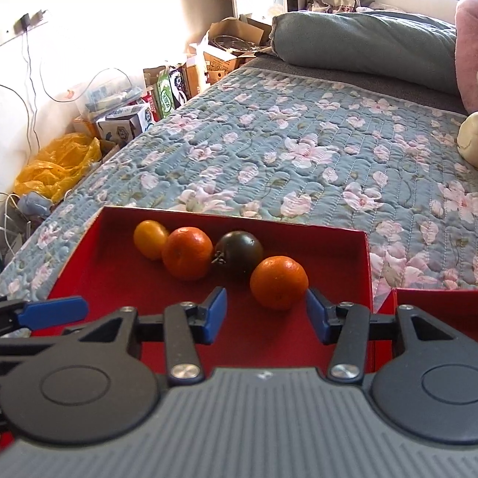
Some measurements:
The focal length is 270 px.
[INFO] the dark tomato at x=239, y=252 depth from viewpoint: 8 in
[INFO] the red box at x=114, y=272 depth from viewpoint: 8 in
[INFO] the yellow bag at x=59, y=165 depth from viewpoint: 33 in
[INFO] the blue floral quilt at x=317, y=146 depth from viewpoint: 13 in
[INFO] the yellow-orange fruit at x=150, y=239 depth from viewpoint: 8 in
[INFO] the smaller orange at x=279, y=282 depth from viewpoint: 7 in
